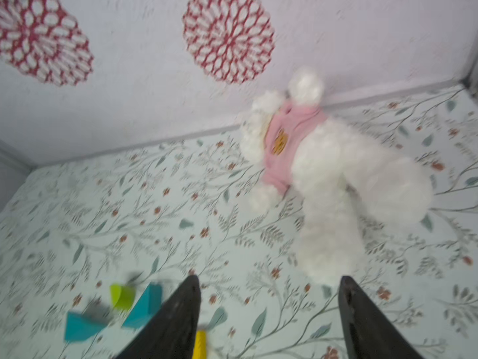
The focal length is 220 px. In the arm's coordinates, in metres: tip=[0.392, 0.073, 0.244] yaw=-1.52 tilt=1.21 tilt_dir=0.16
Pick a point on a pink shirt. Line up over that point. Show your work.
Pink shirt: at (295, 121)
Where the gripper would land: (324, 347)
Error right in the picture ~ 0.005 m (measured parallel to the ground, though from here the point appears left of the landing spot)
Error up in the picture ~ 0.253 m
Picture right, in the arm's axes = (cos(yaw), sin(yaw)) = (cos(-1.52), sin(-1.52)) = (0.051, -0.999)
Picture up, in the arm's axes = (-sin(yaw), cos(yaw)) = (0.999, 0.051)
Move = error right * picture right + error up * picture up = 0.005 * (0.051, -0.999) + 0.253 * (0.999, 0.051) = (0.253, 0.008) m
Target = tip + move = (0.392, 0.073) + (0.253, 0.008) = (0.645, 0.081) m
Length of the move = sqrt(0.253**2 + 0.008**2) = 0.253 m
Lined up before moving (within 0.02 m)? 0.253 >= 0.02, so no
